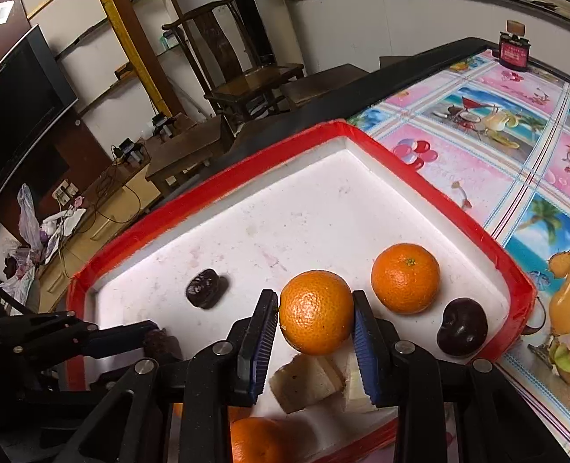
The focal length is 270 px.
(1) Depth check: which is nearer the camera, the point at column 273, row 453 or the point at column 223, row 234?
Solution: The point at column 273, row 453
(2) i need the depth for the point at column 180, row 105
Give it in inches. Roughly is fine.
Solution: About 65 inches
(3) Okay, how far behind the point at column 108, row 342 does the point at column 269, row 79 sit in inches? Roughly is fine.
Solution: About 43 inches
